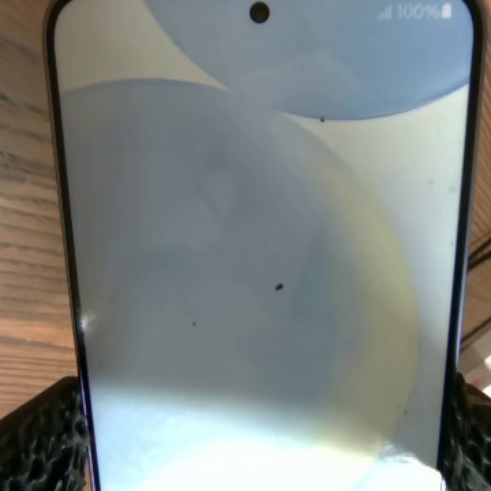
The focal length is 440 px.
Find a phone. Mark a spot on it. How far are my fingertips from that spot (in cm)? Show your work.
Where the fingertips would meet: pixel (271, 403), depth ≈ 9.5 cm
Phone: pixel (266, 120), depth ≈ 7.7 cm
Ahead = object depth - fingertip depth = 7.7 - 9.5 = -1.8 cm
Right of the fingertips ≈ -0.1 cm
Down from the fingertips ≈ -5.6 cm
Total distance = √(ahead² + right² + down²) = √((-1.8)² + (-0.1)² + (-5.6)²) = 5.9 cm
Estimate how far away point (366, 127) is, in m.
0.08
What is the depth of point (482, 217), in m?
0.31
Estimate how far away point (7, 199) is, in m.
0.14
